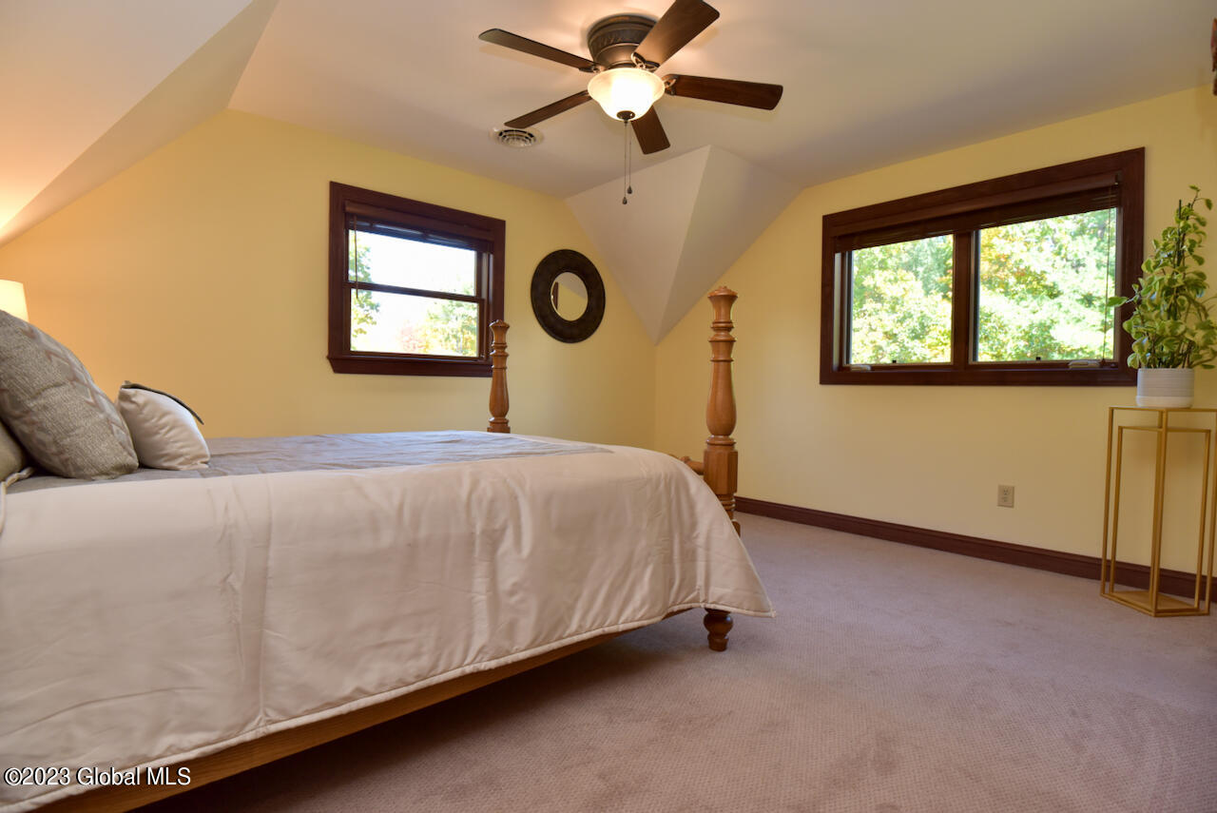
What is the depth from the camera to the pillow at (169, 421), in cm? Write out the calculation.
Edges: (121, 386), (207, 465)
Real size parallel to the image plane: about 28.7 cm
Apparent size = sqrt((207 - 121)^2 + (465 - 386)^2) = 117 px
Focal length: about 580 px
Distance = focal length * real size / apparent size = 580 * 28.7 / 117 = 142.3 cm
